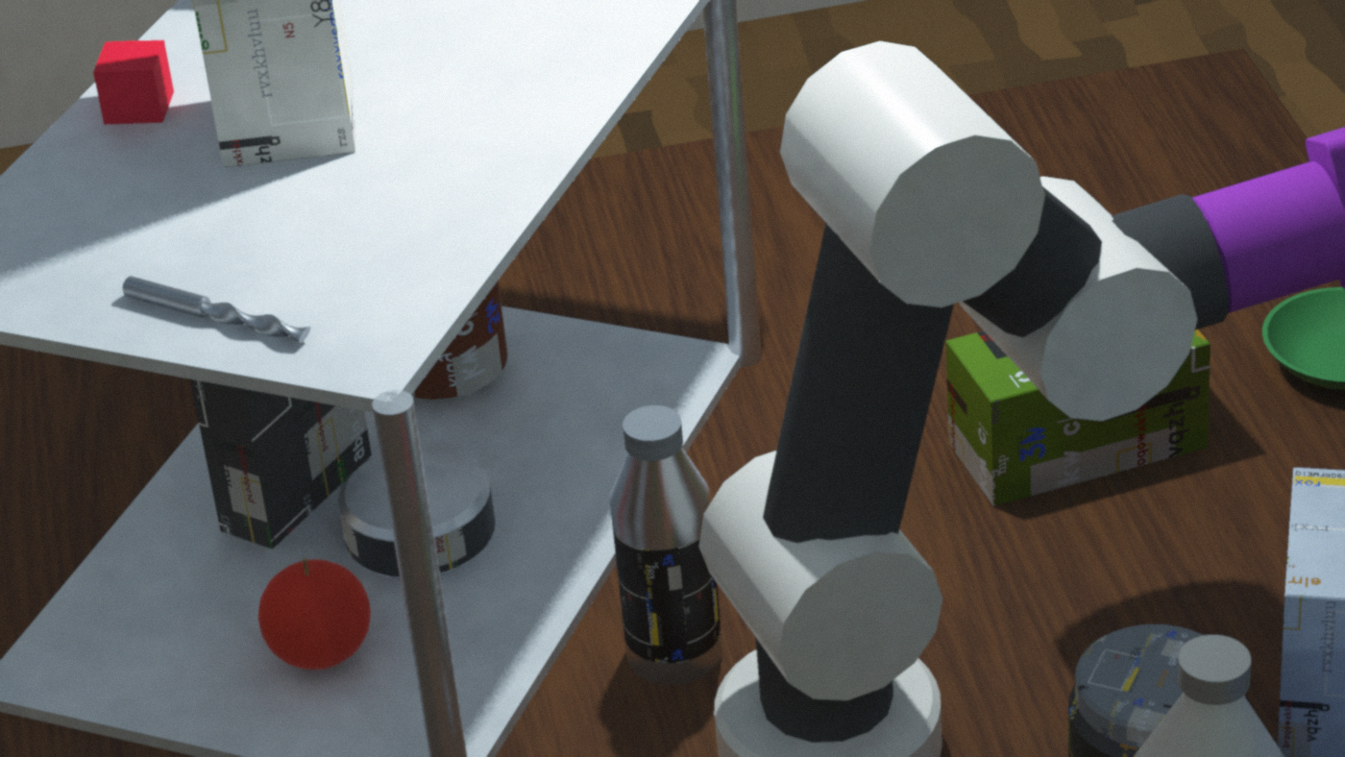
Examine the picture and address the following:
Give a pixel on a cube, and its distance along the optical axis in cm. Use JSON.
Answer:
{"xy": [134, 82], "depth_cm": 167.4}

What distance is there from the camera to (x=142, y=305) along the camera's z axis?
1.55 m

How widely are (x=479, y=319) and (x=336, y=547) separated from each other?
0.17 metres

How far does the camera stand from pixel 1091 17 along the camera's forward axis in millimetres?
3851

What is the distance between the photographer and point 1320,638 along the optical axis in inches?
58.57

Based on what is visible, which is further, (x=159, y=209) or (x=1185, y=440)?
(x=1185, y=440)

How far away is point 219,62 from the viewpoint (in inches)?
63.36

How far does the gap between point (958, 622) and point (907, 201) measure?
1.223ft

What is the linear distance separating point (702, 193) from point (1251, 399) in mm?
411

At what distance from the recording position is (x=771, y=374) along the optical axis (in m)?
1.91

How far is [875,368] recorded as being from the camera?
1474mm

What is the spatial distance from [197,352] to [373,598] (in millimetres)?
282

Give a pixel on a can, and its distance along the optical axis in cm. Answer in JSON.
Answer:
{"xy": [449, 506], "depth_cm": 175.6}

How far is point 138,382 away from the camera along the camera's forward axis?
6.401 ft

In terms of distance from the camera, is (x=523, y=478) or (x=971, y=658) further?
(x=523, y=478)

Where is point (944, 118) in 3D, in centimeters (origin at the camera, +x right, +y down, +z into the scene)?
(12.1, -11.5, 141.5)

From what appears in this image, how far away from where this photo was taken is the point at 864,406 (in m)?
1.48

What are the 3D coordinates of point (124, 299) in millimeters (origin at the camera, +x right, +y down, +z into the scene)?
(-267, -39, 1552)
